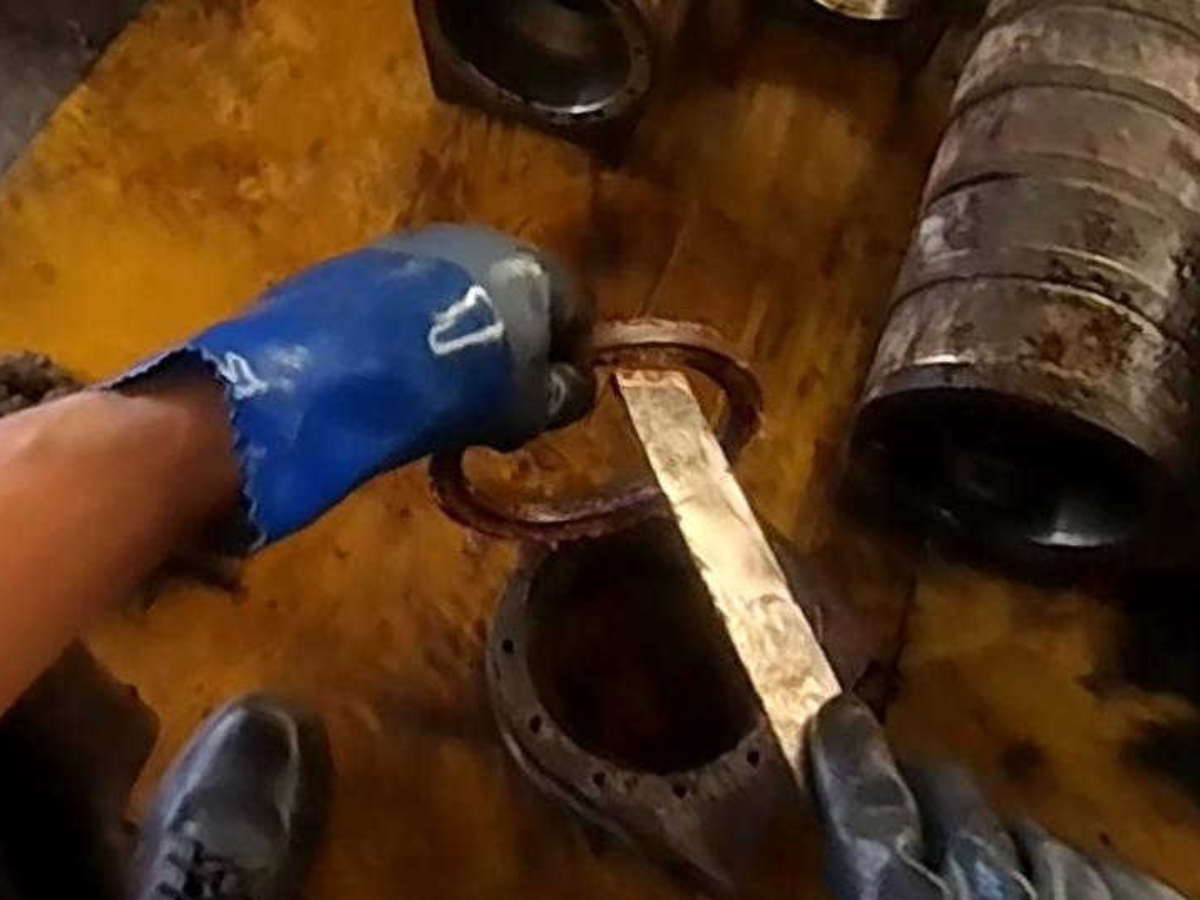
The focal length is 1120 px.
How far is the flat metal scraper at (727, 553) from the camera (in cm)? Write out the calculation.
Edges: (616, 371), (803, 773)
True size ≈ 16.3 cm
Apparent size = √((803 − 616)² + (773 − 371)²) = 443 px
Distance from the camera = focal length × true size / apparent size = 1120 × 16.3 / 443 = 41.2 cm
